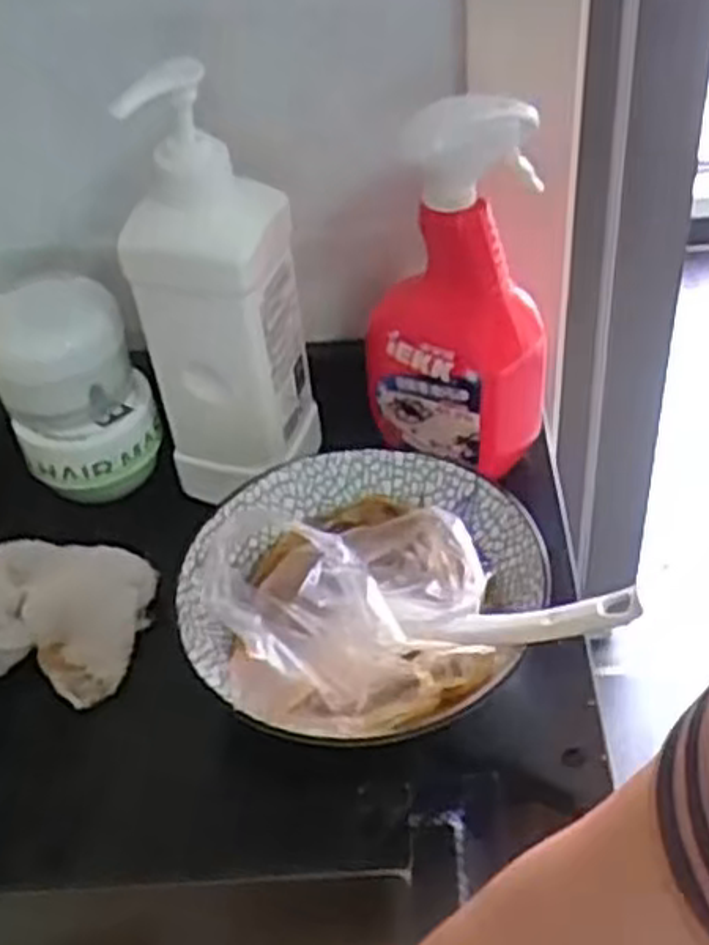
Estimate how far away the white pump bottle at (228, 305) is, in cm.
61.7
